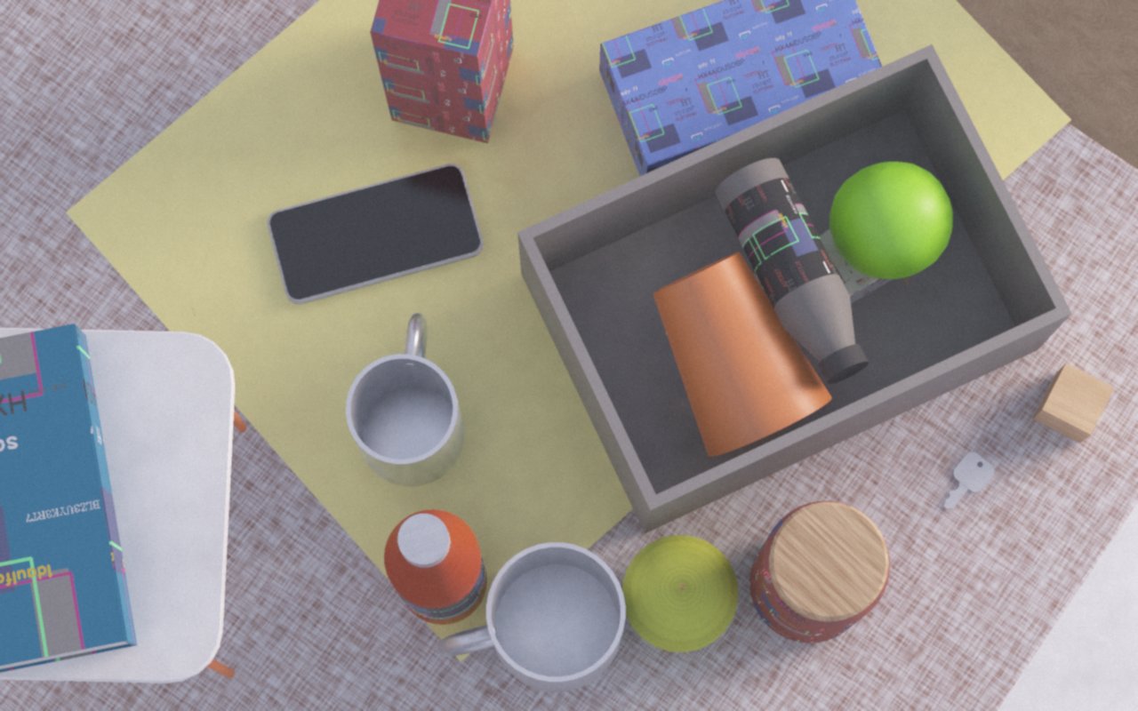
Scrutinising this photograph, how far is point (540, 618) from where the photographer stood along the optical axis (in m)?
1.70

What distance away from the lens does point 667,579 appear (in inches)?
64.37

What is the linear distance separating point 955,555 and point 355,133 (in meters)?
0.51

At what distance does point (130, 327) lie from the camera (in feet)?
5.71

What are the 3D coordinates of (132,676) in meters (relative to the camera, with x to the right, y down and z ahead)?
(-0.255, 0.188, 1.470)

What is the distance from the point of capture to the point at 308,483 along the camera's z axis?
1.72 metres

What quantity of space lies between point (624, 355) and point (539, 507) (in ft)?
0.40

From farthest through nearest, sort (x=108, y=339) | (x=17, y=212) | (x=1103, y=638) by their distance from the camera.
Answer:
(x=1103, y=638)
(x=17, y=212)
(x=108, y=339)

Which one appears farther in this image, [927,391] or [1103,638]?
[1103,638]

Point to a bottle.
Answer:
(793,266)

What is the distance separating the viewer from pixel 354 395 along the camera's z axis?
163.4cm

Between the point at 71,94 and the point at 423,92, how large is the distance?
270mm

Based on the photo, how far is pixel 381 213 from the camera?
1.75m

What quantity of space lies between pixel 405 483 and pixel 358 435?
0.05m

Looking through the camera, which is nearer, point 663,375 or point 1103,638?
point 663,375

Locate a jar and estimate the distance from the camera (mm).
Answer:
(819, 571), 1560 mm

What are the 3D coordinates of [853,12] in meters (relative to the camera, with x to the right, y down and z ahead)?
(0.194, -0.234, 1.717)

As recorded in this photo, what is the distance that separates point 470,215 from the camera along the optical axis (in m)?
1.75

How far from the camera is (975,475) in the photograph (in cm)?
171.6
